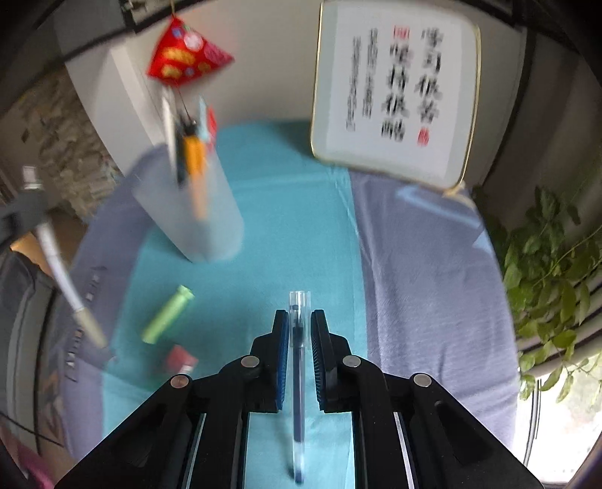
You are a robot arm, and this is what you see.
Which would the camera see as farther away: pixel (411,189) or pixel (193,90)? -> pixel (193,90)
hey which is further back, pixel (359,342) or pixel (243,244) -> pixel (243,244)
What's the as-the-crow-flies distance from pixel (359,342) to pixel (243,244)? Round it. Say it as you would aloud. -> fourteen centimetres
If I'm looking through this camera, how far away is pixel (385,351)? Round it. Say it as you would aloud. -> fifteen centimetres
